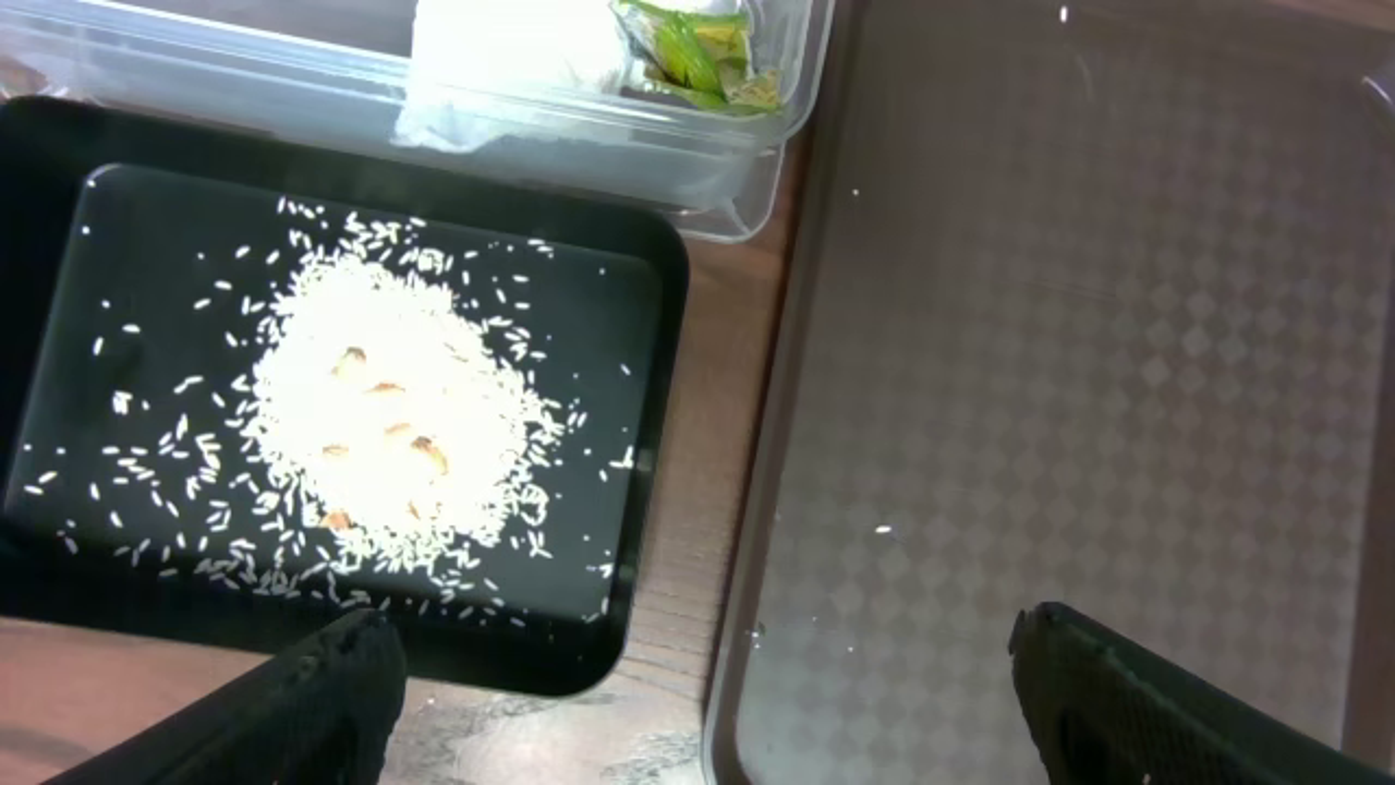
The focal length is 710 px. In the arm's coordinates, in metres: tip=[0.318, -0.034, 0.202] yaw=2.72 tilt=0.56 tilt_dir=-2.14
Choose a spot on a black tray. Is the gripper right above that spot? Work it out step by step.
Black tray: pixel (138, 195)
Going straight down, the gripper lands at: (654, 520)
Error right in the picture ≈ -0.224 m
Error up in the picture ≈ 0.137 m
Picture right, in the arm's axes = (cos(yaw), sin(yaw)) = (cos(2.72), sin(2.72)) = (-0.912, 0.409)
Picture up, in the arm's axes = (-sin(yaw), cos(yaw)) = (-0.409, -0.912)
Move = error right × picture right + error up × picture up = -0.224 × (-0.912, 0.409) + 0.137 × (-0.409, -0.912) = (0.148, -0.217) m
Goal = tip + move = (0.318, -0.034) + (0.148, -0.217) = (0.466, -0.251) m
Distance to move = √(0.148² + (-0.217)²) = 0.263 m
Lined up (within 0.02 m)? 0.263 ≥ 0.02, so no
